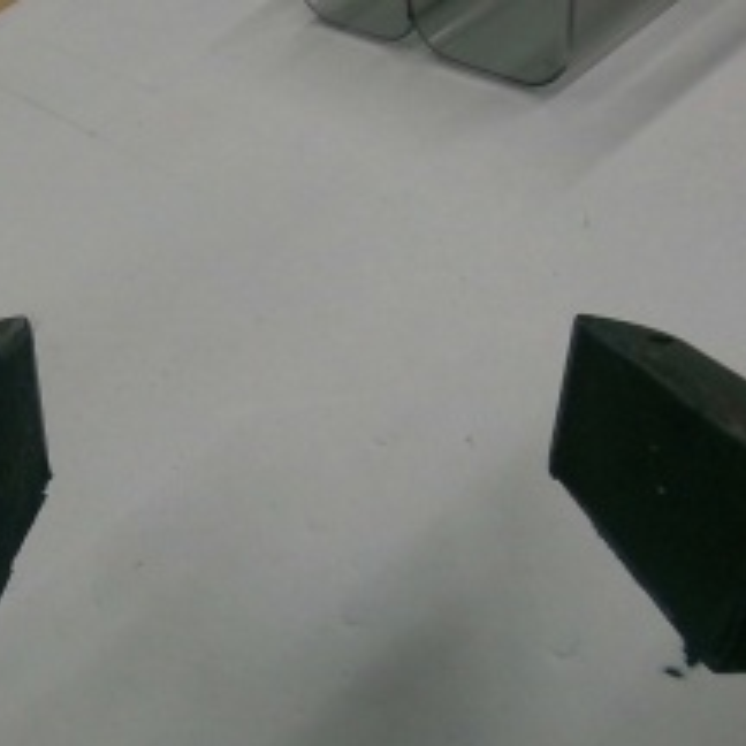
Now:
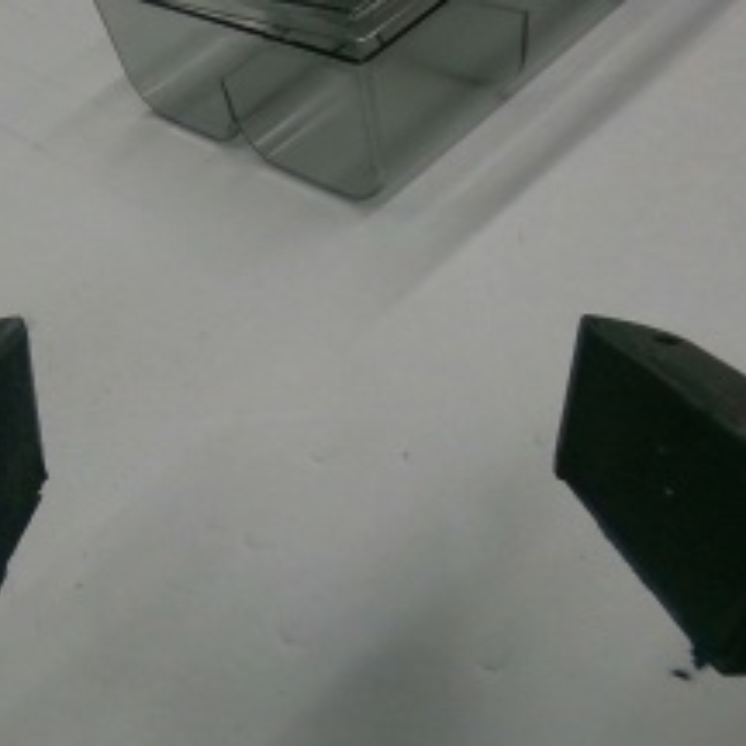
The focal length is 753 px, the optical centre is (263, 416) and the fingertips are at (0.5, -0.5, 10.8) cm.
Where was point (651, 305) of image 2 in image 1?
[726, 290]
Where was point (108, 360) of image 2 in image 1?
[165, 343]
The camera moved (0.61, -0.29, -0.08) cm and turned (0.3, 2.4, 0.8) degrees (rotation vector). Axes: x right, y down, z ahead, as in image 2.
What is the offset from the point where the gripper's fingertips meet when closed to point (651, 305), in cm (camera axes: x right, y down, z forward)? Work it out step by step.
Same point in image 1: (726, 290)
Lens distortion: small
With the camera's turn undone = (726, 290) rotated by (-0.3, -2.4, -0.8) degrees = (682, 291)
Shift in x = 682 - 651 = 31 px
Pixels from centre = 682 - 263 = 419 px
Depth = (focal length * move right - pixels from centre * move ahead) / shift = (753 * 0.61 - 419 * (-0.08)) / 31 = (459.33 - (-33.52)) / 31 = 492.85 / 31 = 15.9 cm
Right of the camera = (x - centre x) * depth / focal length = (651 - 263) * 15.9 / 753 = 8.2 cm
Down from the camera = (y - centre y) * depth / focal length = (305 - 416) * 15.9 / 753 = -2.3 cm
Offset = (right, down, depth) - fingertips = (8.2, -2.3, 15.9) - (0.5, -0.5, 10.8) = (7.7, -1.8, 5.1) cm
Between the fingers? no
